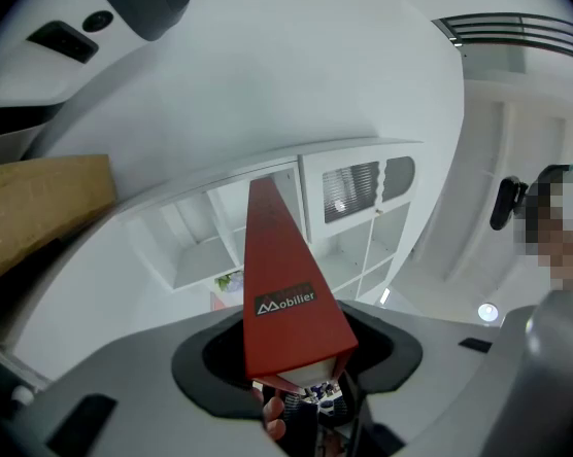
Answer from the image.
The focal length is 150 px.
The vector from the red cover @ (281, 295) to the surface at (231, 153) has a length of 53.7 cm.
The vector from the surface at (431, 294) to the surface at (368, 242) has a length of 474.5 cm.
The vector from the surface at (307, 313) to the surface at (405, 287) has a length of 576.4 cm.
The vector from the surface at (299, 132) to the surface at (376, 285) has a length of 111.6 cm.
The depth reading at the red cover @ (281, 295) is 8.9 cm.
